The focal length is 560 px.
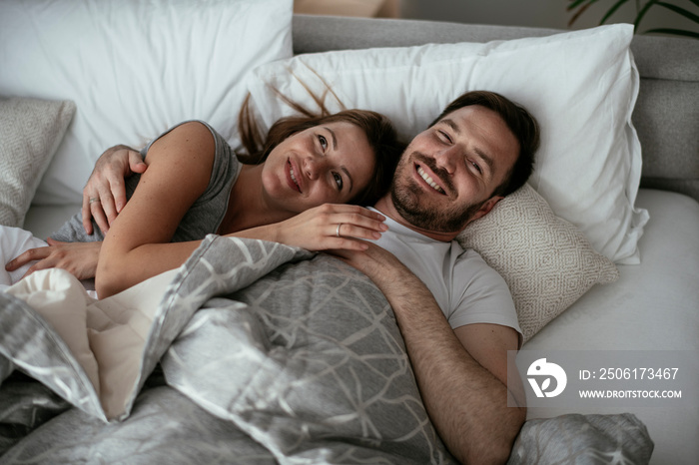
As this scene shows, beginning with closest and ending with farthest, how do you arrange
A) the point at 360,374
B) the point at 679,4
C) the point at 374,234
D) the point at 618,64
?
the point at 360,374, the point at 374,234, the point at 618,64, the point at 679,4

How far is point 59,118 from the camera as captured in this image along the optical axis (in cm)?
173

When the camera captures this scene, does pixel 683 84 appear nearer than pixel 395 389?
No

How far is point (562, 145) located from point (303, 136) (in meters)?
0.75

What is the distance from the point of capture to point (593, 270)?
1.52 meters

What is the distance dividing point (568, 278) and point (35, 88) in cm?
169

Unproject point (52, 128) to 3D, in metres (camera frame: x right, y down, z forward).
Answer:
(-0.90, -0.32, 1.71)

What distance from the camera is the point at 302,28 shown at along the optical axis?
1.96 metres

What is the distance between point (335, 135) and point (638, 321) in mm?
945

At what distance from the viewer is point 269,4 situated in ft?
5.70

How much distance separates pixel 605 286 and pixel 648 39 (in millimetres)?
863

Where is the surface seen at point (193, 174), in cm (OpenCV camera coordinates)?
(-38, -14, 139)

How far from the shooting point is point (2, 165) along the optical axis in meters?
1.61

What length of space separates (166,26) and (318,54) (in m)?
0.48

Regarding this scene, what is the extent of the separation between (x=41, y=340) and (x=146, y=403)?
0.19 meters

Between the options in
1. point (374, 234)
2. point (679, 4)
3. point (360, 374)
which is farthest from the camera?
point (679, 4)

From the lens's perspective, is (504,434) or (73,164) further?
(73,164)

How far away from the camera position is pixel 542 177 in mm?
1657

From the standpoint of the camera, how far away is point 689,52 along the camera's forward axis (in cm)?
179

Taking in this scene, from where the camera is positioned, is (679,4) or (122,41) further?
(679,4)

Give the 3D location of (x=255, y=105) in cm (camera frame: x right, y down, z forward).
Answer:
(-29, -40, 177)

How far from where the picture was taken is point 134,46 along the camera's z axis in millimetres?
1747

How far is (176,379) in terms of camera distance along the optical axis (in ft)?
3.17
